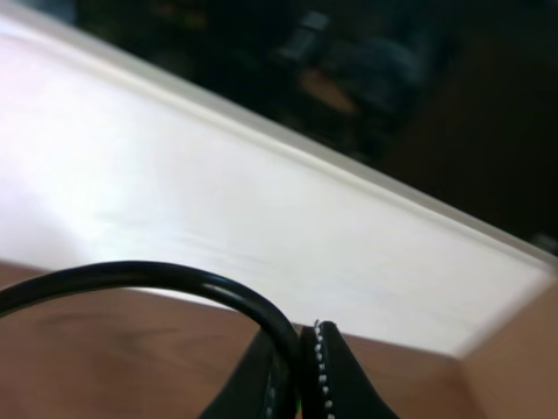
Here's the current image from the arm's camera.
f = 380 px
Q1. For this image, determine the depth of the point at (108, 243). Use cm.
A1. 62.8 cm

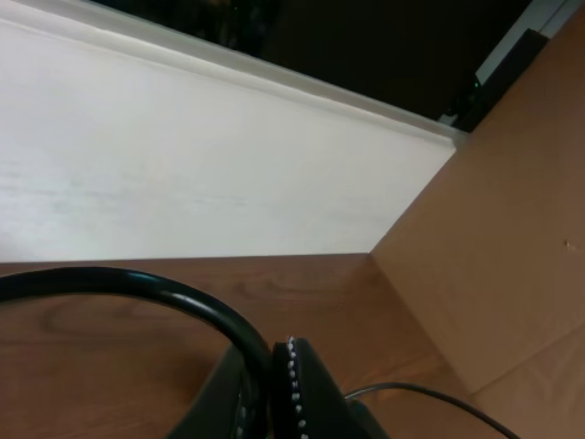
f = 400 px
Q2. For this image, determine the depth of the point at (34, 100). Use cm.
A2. 41.9 cm

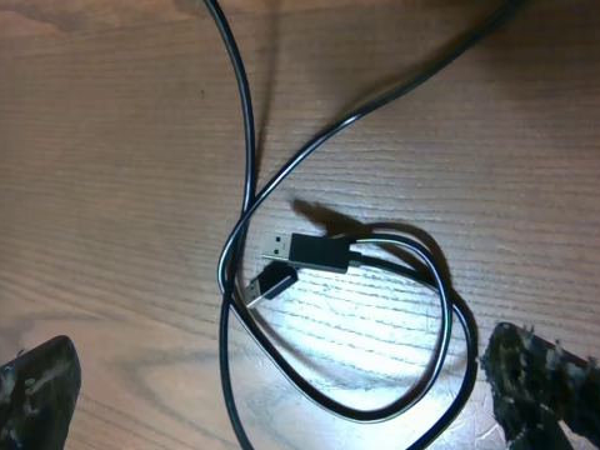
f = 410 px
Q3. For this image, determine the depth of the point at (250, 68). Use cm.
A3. 19.3 cm

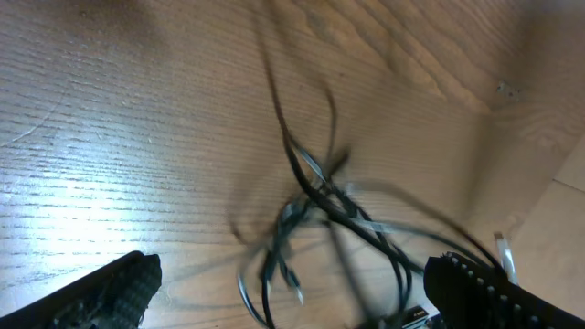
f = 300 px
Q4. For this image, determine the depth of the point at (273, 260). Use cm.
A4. 29.1 cm

